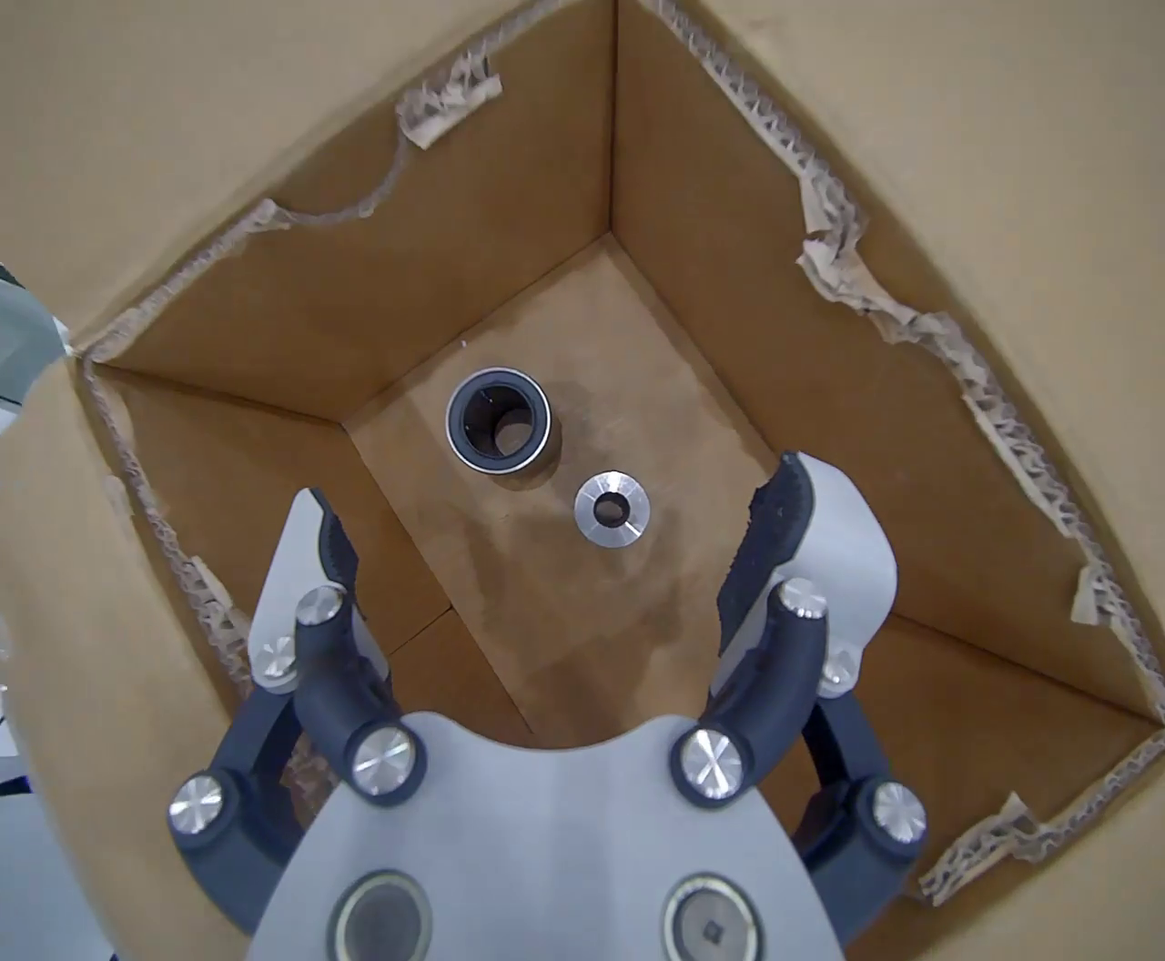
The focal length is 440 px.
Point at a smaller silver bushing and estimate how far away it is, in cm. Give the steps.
Location: (612, 509)
Edges: (612, 470), (612, 547)
Size in the image = 547 - 470 = 77 px
True size ≈ 3.8 cm
Depth = focal length · true size / size in the image = 440 · 3.8 / 77 = 21.7 cm
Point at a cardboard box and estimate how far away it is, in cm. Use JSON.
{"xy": [265, 351], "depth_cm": 18.8}
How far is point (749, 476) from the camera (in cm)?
25.7
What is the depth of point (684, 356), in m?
0.265
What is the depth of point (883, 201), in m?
0.110
